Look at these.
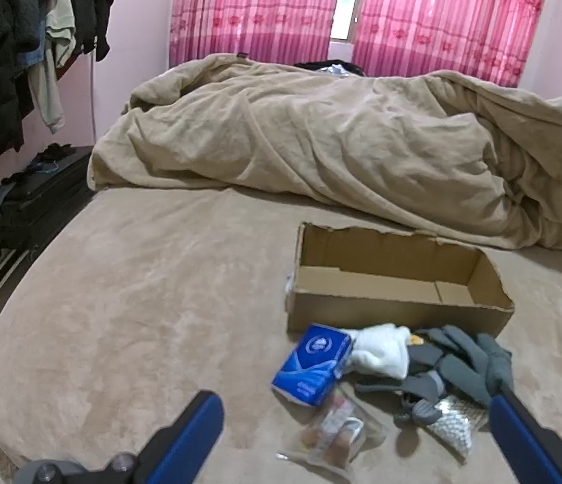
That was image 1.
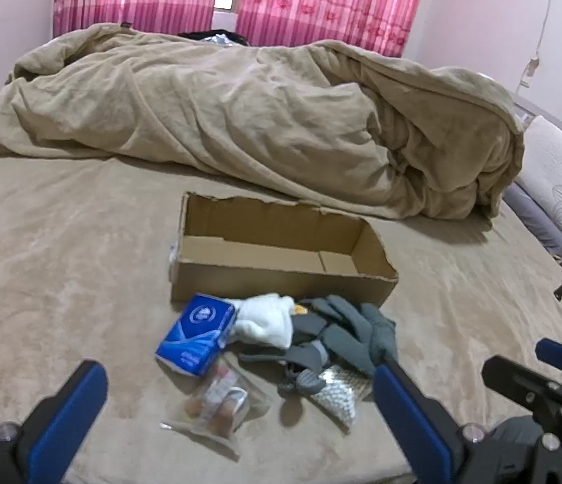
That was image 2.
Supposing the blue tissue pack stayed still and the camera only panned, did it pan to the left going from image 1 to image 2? no
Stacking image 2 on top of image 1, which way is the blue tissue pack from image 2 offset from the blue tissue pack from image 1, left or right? left
